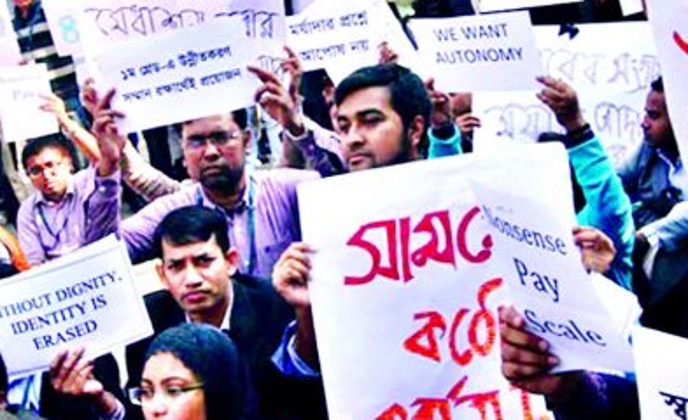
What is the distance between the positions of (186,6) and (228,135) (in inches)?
36.8

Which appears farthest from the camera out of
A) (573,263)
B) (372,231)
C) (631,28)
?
(631,28)

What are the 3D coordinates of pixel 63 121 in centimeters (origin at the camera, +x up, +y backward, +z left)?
(37, -585, 116)

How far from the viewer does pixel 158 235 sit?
4.68m

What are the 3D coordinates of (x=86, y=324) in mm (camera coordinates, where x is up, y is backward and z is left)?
(-316, -3920, 709)

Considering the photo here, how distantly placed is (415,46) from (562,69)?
6.15 ft

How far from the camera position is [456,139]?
5.00 metres

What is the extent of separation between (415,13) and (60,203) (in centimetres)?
363

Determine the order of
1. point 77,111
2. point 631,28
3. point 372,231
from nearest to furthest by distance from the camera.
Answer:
point 372,231, point 631,28, point 77,111

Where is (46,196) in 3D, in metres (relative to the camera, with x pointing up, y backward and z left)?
(0.05, -5.60, 1.17)

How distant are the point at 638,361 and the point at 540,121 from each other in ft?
11.4

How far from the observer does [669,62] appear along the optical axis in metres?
2.46

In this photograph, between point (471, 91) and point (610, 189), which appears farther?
point (471, 91)

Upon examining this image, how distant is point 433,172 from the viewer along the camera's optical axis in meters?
3.05

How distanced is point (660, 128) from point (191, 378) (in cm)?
199

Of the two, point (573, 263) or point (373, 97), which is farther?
point (373, 97)

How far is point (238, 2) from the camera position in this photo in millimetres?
5772

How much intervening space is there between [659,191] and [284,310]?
1.34 metres

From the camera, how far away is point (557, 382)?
273 centimetres

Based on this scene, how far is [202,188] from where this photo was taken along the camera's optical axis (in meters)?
5.00

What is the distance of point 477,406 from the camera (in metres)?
3.14

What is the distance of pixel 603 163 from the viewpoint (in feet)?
12.9

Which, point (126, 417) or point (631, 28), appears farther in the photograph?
point (631, 28)
